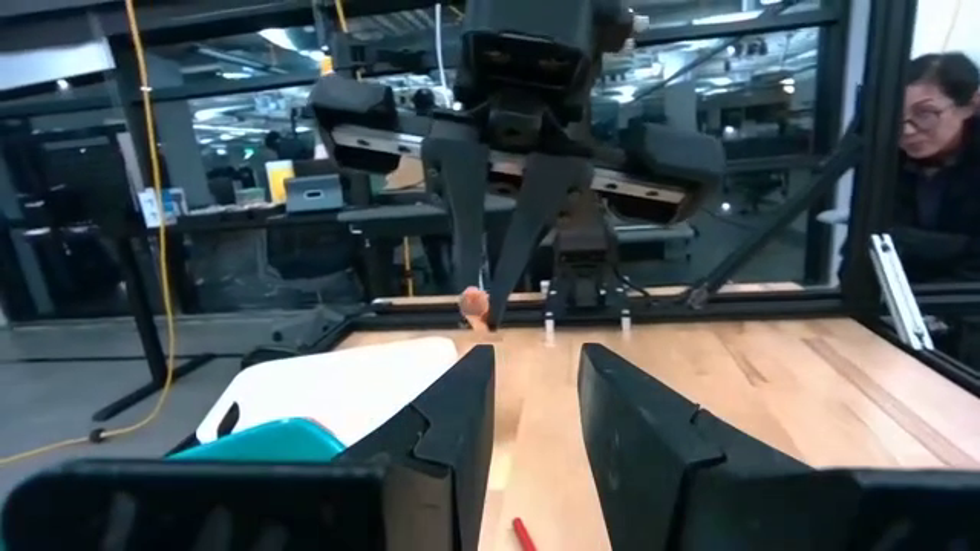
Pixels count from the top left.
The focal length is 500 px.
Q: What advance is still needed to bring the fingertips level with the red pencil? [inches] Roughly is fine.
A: 7 in
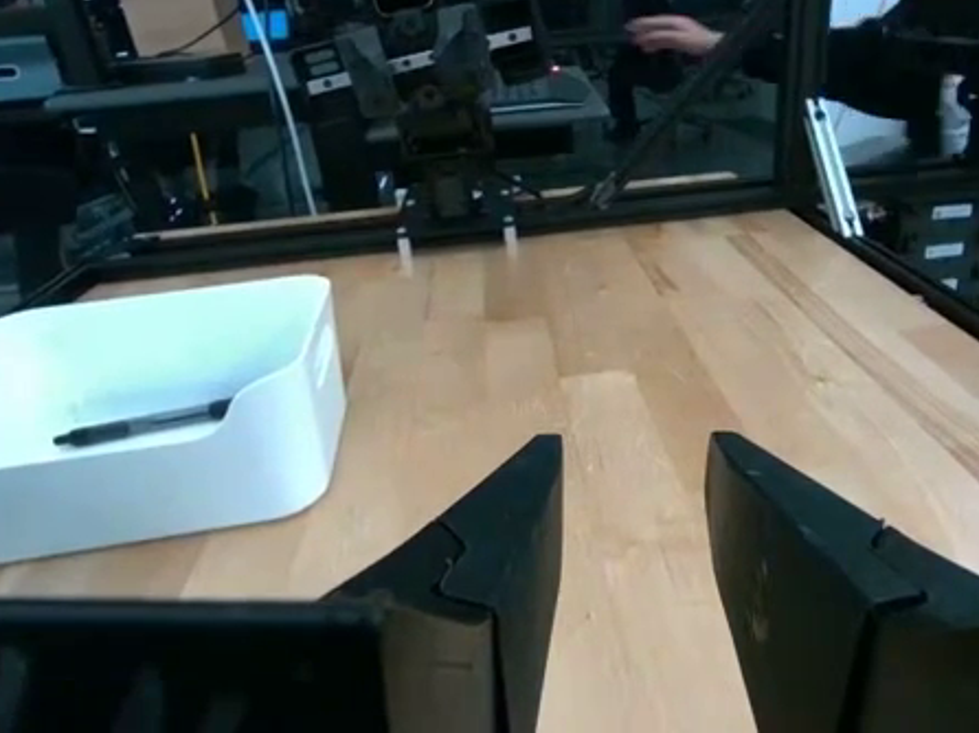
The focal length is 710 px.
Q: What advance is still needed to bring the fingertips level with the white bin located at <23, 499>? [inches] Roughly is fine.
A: 7 in
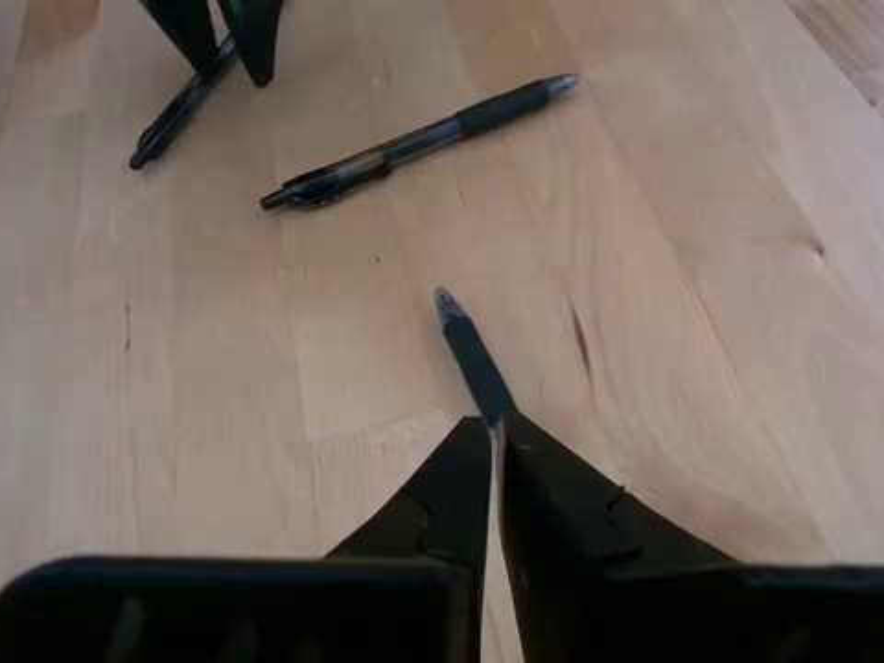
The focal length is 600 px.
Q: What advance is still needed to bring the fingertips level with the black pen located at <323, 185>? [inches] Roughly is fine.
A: 6 in
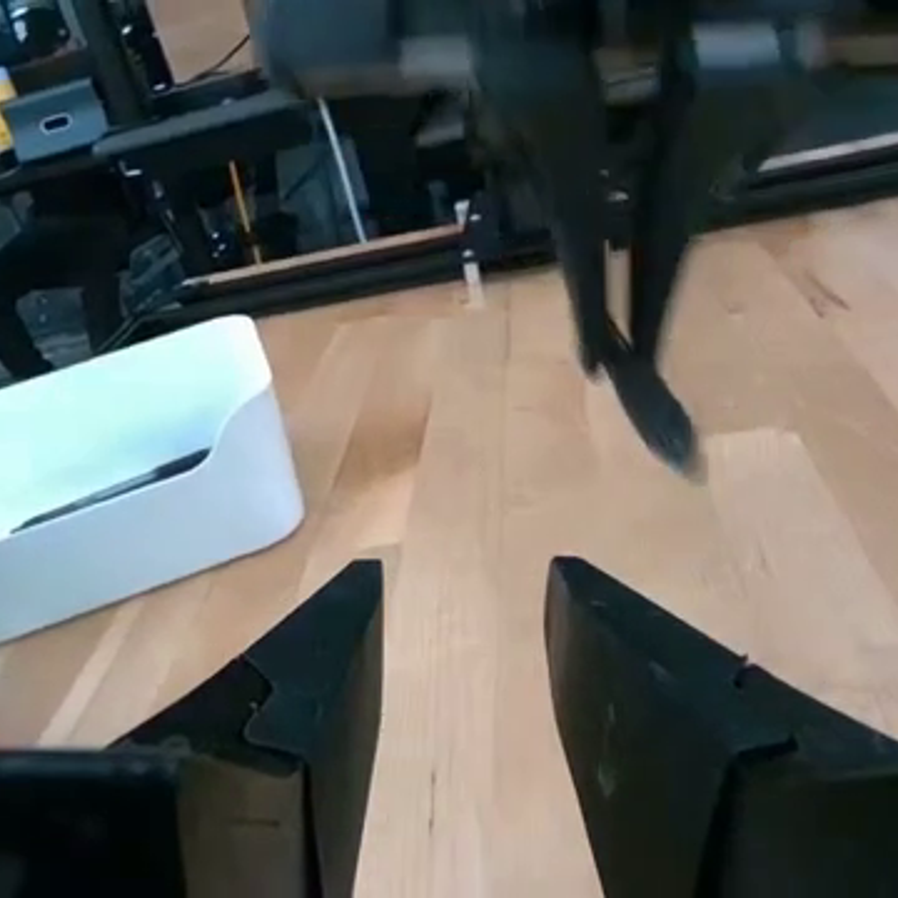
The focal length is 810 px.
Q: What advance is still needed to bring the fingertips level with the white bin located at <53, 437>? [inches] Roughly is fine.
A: 14 in
